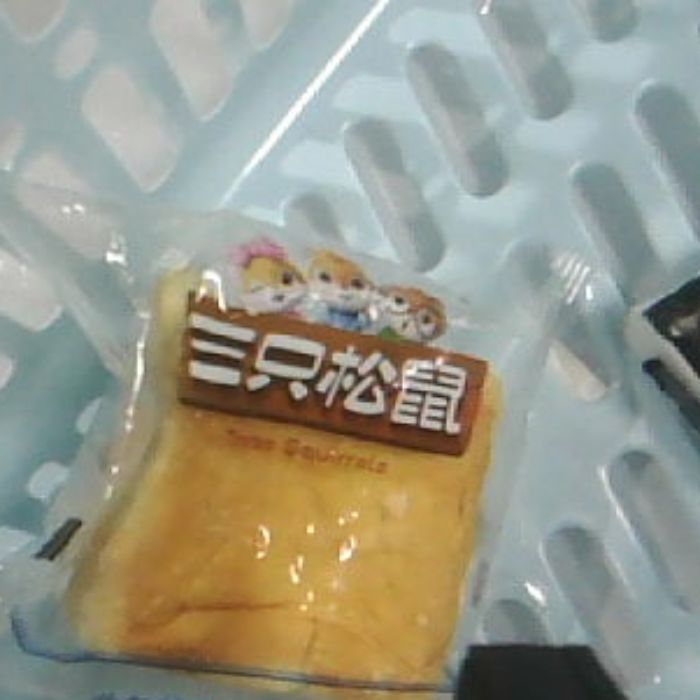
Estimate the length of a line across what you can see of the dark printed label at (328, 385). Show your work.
Physical size ~ 1.8 cm
Opposite edges: (320, 426), (340, 328)
Size in the image = sqrt((340 - 320)**2 + (426 - 328)**2) = 100 px
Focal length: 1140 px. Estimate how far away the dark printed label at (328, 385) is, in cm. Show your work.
Distance from the camera = focal length * physical size / size in the image = 1140 * 1.8 / 100 = 20.5 cm
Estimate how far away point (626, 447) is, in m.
0.254
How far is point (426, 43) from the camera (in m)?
0.264
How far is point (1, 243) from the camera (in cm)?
21.0
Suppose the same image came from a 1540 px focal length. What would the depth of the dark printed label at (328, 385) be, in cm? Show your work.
Distance from the camera = focal length * physical size / size in the image = 1540 * 1.8 / 100 = 27.7 cm
